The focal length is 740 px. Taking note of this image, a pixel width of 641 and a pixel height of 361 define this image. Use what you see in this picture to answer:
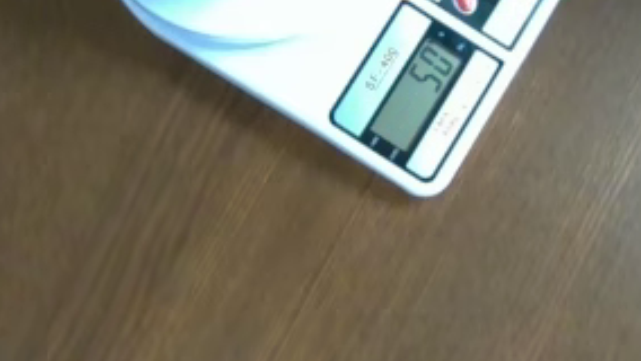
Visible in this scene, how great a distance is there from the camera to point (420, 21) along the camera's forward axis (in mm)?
335

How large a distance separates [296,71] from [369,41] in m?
0.036

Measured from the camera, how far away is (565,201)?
34.1 cm

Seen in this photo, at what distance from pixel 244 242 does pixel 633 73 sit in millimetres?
203

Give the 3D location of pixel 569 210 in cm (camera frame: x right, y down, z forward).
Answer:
(11.7, 1.4, 34.1)

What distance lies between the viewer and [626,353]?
1.085ft

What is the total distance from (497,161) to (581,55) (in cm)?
6.7

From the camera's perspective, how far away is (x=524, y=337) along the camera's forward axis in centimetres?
33.4

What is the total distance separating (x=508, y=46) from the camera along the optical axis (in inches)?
13.28

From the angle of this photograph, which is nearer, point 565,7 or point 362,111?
point 362,111

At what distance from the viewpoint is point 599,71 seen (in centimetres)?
34.9

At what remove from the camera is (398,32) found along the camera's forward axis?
1.097ft

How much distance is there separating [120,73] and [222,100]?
5.3cm

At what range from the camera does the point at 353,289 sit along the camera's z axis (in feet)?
1.120

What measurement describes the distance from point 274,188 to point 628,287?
170 millimetres

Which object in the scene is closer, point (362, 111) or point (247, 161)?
point (362, 111)

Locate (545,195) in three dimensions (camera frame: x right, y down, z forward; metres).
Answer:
(0.106, 0.007, 0.342)

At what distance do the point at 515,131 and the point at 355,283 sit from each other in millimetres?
104

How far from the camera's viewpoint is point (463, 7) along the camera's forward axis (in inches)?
13.28

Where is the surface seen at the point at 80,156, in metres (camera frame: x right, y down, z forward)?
(-0.116, -0.012, 0.358)
